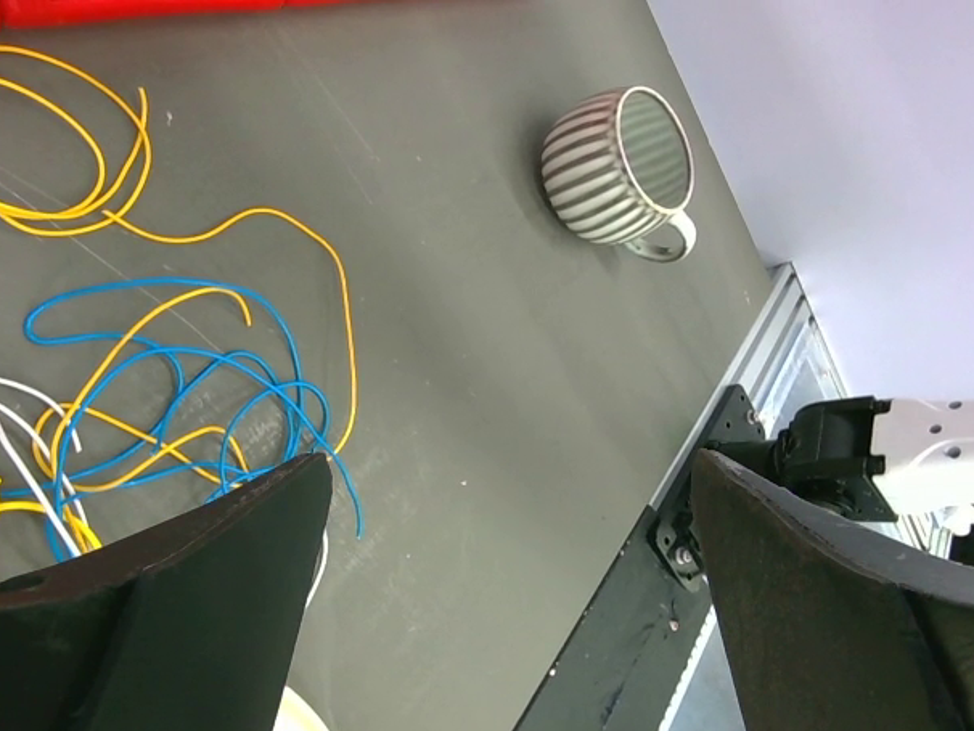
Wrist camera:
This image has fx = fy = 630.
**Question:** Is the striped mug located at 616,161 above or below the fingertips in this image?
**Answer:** Above.

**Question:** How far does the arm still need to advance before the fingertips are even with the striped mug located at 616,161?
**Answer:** 0.28 meters.

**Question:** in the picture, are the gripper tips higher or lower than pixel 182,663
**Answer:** Higher.

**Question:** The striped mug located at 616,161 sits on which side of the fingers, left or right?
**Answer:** Right.

